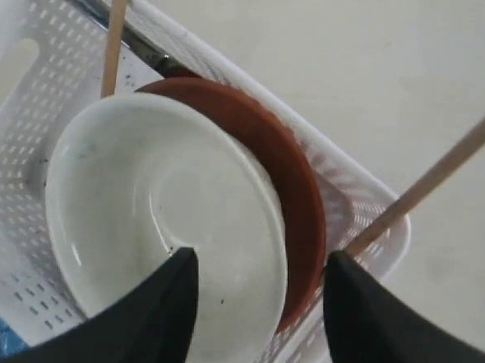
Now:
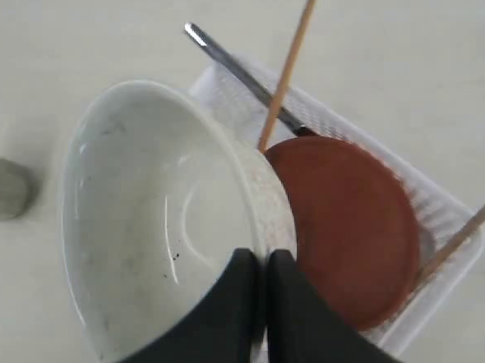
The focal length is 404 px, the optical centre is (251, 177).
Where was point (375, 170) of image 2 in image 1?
[269, 127]
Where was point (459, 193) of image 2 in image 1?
[387, 143]
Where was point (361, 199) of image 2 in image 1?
hidden
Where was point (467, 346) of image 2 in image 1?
hidden
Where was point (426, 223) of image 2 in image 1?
[344, 187]
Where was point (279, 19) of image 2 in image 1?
out of view
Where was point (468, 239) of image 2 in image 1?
[390, 226]
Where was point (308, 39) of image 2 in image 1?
out of view
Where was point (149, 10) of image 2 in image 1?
out of view
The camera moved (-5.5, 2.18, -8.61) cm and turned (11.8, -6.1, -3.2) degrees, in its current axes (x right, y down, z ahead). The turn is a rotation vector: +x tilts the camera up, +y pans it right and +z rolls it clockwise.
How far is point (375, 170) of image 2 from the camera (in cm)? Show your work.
In image 1: (269, 127)
Lens distortion: small
With the camera's turn undone = (269, 127) rotated by (-11.8, 6.1, 3.2) degrees = (313, 213)
Parallax in x = 313 - 375 = -62 px
Pixels from centre = 313 - 251 = 62 px
Depth = (focal length * move right - pixels from centre * move ahead) / parallax = (404 * (-5.5) - 62 * (-8.61)) / (-62) = (-2222 - (-533.82)) / (-62) = -1688.18 / (-62) = 27.2 cm
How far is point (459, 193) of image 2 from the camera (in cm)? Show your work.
In image 1: (387, 143)
Lens distortion: small
With the camera's turn undone = (387, 143) rotated by (-11.8, 6.1, 3.2) degrees = (437, 236)
Parallax in y = 236 - 193 = 43 px
Pixels from centre = 236 - 177 = 59 px
Depth = (focal length * move down - pixels from centre * move ahead) / parallax = (404 * 2.18 - 59 * (-8.61)) / 43 = (880.72 - (-507.99)) / 43 = 1388.71 / 43 = 32.3 cm
